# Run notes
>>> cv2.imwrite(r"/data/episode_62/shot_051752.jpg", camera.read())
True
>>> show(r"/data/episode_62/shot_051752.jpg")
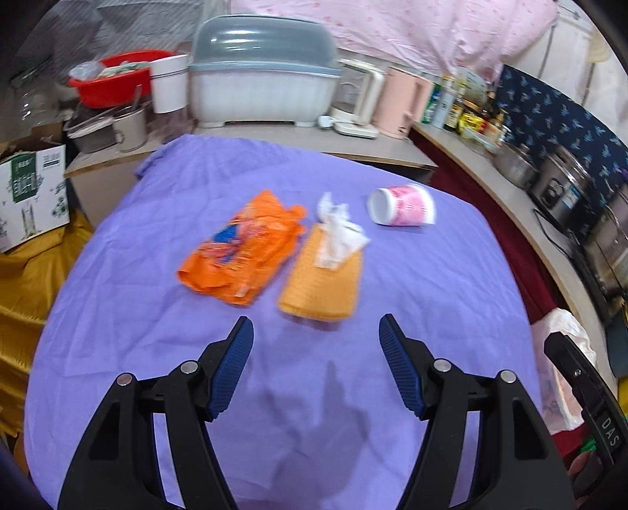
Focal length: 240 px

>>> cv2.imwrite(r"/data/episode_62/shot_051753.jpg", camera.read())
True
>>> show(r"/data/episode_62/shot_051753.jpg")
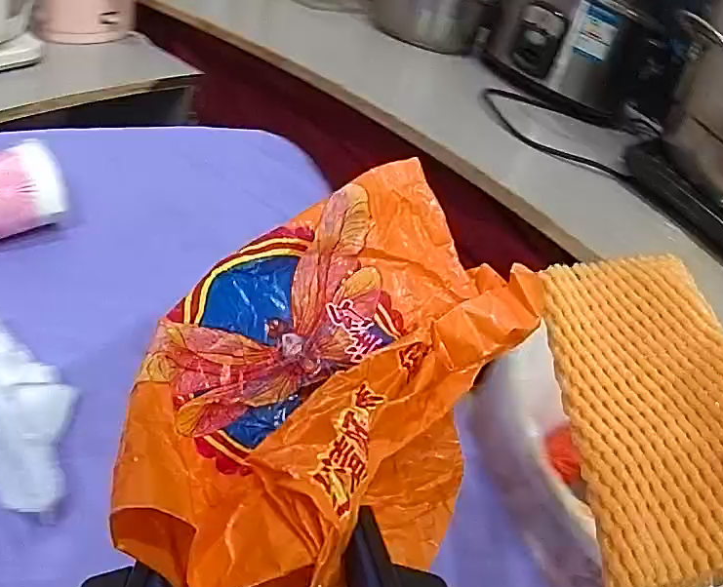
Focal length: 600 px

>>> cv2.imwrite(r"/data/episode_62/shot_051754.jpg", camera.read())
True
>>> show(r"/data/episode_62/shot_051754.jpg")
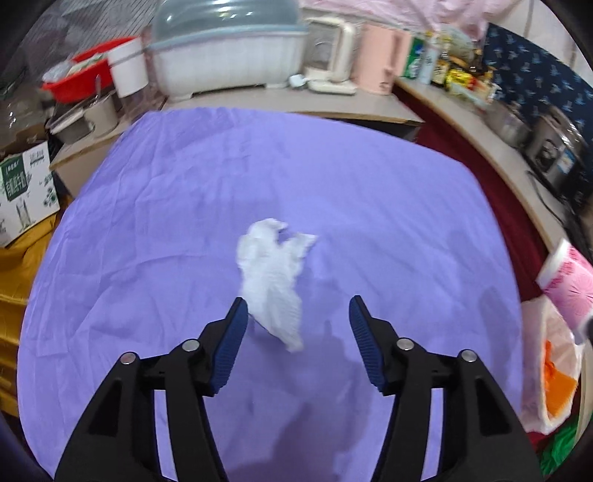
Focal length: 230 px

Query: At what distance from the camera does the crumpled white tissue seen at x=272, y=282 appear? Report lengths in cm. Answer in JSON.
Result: {"value_cm": 16.3}
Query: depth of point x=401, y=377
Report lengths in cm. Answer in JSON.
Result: {"value_cm": 6.1}
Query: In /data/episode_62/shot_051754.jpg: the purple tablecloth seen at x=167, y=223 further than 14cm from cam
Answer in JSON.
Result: {"value": true}
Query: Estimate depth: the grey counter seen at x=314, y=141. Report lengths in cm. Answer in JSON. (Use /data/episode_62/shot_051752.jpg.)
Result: {"value_cm": 55.4}
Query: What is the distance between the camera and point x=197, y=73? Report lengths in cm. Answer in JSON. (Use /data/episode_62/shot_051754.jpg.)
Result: {"value_cm": 39.1}
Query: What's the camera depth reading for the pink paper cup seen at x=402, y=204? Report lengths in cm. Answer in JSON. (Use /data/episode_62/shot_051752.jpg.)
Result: {"value_cm": 31.2}
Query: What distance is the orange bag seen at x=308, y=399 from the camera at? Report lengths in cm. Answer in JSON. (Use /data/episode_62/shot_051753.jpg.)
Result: {"value_cm": 12.2}
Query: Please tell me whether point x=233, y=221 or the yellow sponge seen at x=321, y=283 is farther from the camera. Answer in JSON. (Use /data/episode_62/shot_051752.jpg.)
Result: {"value": "point x=233, y=221"}
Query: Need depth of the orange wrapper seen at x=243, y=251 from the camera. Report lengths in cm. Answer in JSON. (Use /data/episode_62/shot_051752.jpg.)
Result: {"value_cm": 23.0}
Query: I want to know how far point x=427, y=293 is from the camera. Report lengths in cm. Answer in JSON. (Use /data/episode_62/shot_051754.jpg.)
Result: {"value_cm": 20.3}
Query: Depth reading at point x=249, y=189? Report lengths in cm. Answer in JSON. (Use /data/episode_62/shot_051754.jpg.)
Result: {"value_cm": 24.8}
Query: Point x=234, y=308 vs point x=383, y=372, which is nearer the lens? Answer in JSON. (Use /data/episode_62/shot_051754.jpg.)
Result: {"value": "point x=383, y=372"}
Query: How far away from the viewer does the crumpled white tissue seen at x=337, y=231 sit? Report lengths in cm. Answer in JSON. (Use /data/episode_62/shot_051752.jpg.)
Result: {"value_cm": 27.0}
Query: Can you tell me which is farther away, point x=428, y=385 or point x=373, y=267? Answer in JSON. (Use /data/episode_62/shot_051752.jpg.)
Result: {"value": "point x=373, y=267"}
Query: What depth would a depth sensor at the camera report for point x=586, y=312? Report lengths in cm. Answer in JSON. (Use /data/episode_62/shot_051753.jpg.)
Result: {"value_cm": 20.8}
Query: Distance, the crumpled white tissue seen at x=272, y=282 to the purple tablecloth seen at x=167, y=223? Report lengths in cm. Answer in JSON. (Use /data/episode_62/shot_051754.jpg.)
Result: {"value_cm": 13.6}
